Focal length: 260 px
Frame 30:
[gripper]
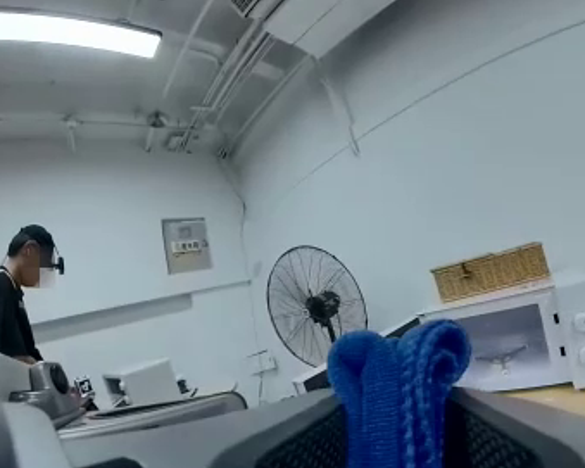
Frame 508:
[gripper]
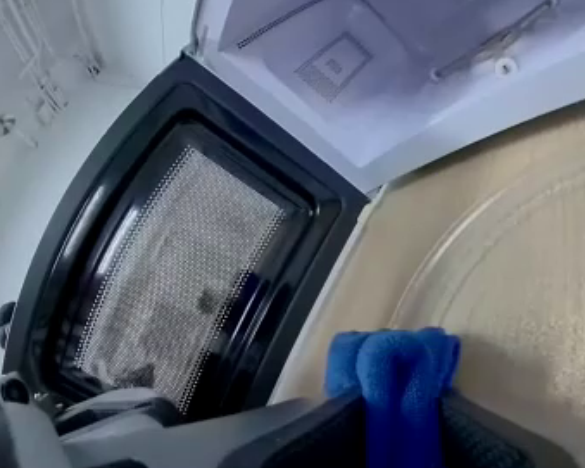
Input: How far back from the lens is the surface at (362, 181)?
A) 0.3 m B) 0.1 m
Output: A
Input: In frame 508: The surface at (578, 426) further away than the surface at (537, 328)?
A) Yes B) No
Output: B
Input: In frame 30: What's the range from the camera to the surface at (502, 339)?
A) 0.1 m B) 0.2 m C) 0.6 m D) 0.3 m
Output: C
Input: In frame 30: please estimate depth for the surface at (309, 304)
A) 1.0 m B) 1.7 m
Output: B
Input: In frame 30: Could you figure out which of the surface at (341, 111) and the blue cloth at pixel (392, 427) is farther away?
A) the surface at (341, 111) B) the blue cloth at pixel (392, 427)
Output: A
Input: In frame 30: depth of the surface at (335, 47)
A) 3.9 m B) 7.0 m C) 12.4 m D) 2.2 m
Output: D
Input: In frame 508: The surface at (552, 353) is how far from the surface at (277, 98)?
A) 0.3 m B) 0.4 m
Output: A
